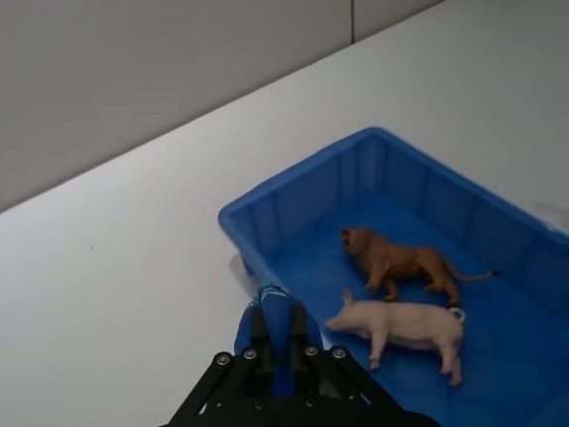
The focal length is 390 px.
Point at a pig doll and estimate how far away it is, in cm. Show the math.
Pixel: (406, 324)
Endpoints: (325, 325), (459, 347)
Span in pixels = √((459 - 325)² + (347 - 325)²) = 136 px
Real span ≈ 8.9 cm
Distance from the camera = focal length × real span / span in pixels = 390 × 8.9 / 136 = 25.5 cm
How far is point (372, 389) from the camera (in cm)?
12.9
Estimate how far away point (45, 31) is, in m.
0.410
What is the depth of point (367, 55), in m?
0.612
